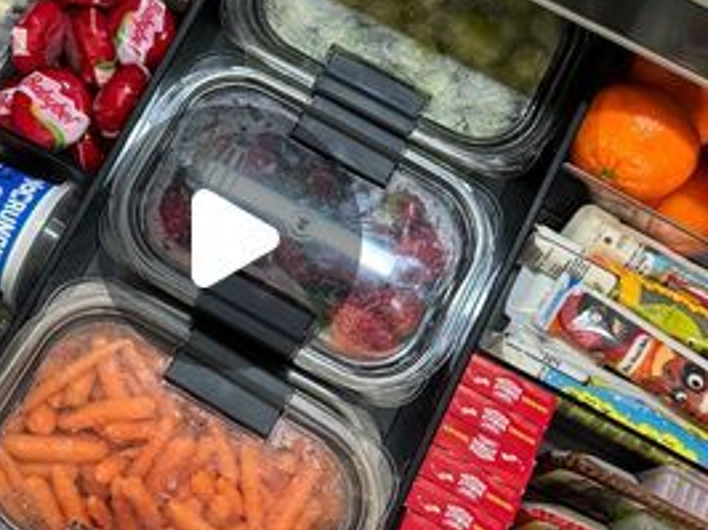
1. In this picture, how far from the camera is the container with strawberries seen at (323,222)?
4.0 ft.
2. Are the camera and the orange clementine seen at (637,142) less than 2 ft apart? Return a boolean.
False
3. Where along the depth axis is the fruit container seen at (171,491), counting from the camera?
3.8 ft.
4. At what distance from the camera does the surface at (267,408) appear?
3.8 ft.
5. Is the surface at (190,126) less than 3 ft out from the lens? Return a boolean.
False
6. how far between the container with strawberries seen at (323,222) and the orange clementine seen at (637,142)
0.6 ft.
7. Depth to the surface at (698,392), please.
4.1 ft.
